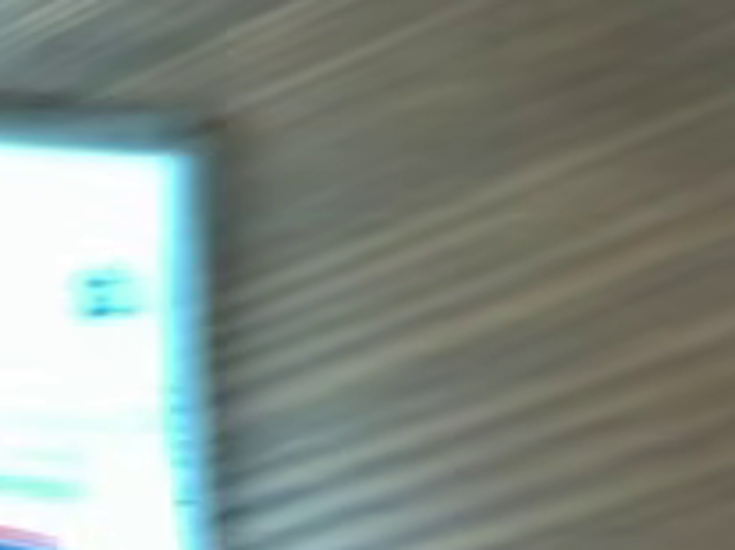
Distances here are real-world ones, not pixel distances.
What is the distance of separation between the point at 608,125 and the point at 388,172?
0.042 meters

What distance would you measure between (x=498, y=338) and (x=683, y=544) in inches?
2.23

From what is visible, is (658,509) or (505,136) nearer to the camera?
(505,136)

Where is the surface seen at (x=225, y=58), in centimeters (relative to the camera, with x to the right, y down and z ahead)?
(-2.8, -4.3, 22.2)

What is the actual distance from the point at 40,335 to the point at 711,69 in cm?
13.5

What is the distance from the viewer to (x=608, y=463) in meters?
0.243

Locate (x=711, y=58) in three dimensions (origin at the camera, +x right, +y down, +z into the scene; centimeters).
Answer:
(6.2, -4.0, 21.6)

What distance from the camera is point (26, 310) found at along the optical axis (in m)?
0.219

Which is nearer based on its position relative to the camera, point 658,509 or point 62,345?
point 62,345

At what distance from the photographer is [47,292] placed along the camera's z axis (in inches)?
8.56

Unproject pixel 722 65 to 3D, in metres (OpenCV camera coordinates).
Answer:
(0.064, -0.039, 0.217)

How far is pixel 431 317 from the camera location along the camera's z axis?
0.236m

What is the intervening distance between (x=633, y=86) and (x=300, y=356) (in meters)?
0.084

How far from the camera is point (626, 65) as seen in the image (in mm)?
218

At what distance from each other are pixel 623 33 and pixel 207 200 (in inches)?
3.37

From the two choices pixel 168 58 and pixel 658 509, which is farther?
pixel 658 509

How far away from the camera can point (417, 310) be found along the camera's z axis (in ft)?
0.773

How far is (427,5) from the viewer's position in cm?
21.7

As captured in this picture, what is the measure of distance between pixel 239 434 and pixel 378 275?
0.153 feet

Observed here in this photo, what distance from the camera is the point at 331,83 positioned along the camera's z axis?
22.3 cm

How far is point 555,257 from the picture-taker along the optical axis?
0.230 metres
